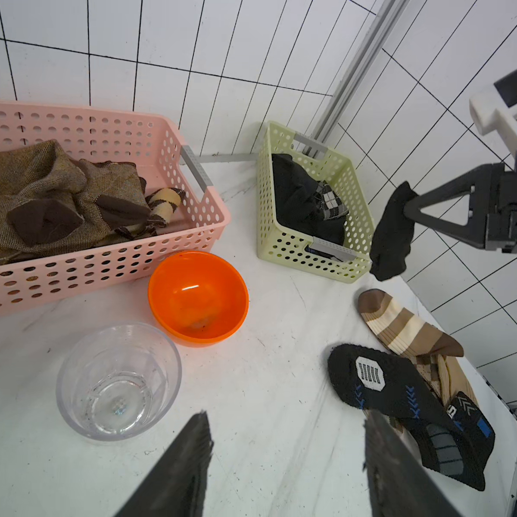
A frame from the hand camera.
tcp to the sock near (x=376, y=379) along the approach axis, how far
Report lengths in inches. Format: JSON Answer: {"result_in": 9.6}
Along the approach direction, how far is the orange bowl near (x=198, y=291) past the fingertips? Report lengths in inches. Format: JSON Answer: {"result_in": 9.7}
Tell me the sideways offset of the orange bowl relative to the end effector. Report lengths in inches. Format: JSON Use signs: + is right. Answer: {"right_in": -3.9}
